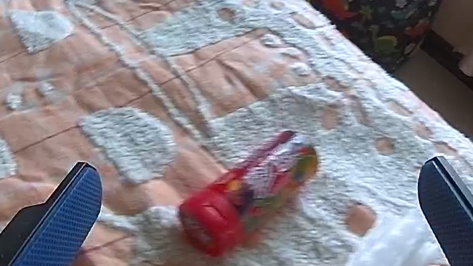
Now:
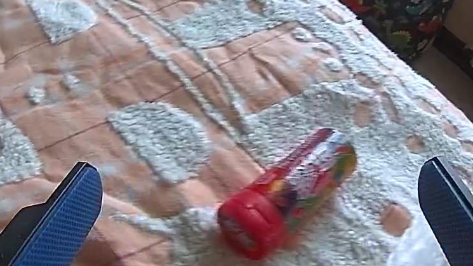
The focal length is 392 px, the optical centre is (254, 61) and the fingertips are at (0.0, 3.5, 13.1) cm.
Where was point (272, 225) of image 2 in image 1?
[229, 223]
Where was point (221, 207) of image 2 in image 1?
[181, 205]
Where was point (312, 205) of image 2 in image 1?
[271, 204]
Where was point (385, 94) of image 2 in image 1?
[354, 97]
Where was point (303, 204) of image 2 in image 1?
[260, 203]
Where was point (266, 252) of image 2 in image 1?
[225, 249]
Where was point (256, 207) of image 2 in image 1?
[214, 206]
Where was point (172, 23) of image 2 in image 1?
[144, 32]
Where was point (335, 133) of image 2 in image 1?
[298, 135]
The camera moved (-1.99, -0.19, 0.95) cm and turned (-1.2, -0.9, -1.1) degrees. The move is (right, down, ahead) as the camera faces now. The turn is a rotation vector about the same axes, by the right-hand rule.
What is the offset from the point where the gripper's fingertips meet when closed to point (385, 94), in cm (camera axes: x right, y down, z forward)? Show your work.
Same point in image 1: (354, 97)
Lens distortion: too large to triangulate
Depth by eye ≈ 30.9 cm
Right of the camera ≈ 10.8 cm
Down from the camera ≈ 2.8 cm
From the fingertips = (right, down, depth) - fingertips = (10.8, 2.8, 30.9) - (0.0, 3.5, 13.1) = (10.8, -0.7, 17.8) cm
Is that point where the fingertips would close? no
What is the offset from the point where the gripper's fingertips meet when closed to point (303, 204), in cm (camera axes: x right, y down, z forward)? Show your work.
Same point in image 1: (260, 203)
Lens distortion: small
Without the rotation = (260, 203) rotated by (1.2, 0.9, 1.1) degrees = (263, 194)
Shift in x = 263 - 303 = -40 px
Pixels from centre = 263 - 254 = 9 px
Depth = (focal length × move right - pixels from centre × move ahead) / shift = (392 × (-1.99) - 9 × 0.95) / (-40) = (-780.08 - 8.55) / (-40) = -788.63 / (-40) = 19.7 cm
Right of the camera ≈ 2.6 cm
Down from the camera ≈ 7.6 cm
From the fingertips = (right, down, depth) - fingertips = (2.6, 7.6, 19.7) - (0.0, 3.5, 13.1) = (2.6, 4.1, 6.6) cm
Is that point where the fingertips would close? no
